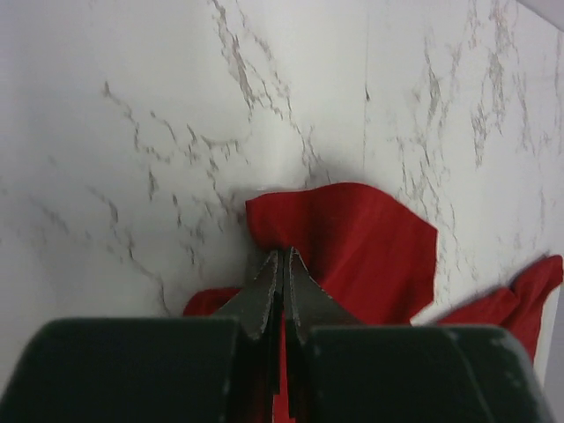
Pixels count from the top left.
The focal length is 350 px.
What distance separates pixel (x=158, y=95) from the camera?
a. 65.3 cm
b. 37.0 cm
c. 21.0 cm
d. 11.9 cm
d
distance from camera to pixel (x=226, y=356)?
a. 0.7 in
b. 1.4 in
b
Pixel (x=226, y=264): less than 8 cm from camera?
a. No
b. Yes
a
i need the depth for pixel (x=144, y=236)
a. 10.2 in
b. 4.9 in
b
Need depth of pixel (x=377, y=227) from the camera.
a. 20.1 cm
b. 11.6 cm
a
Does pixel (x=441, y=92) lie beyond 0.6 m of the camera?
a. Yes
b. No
b
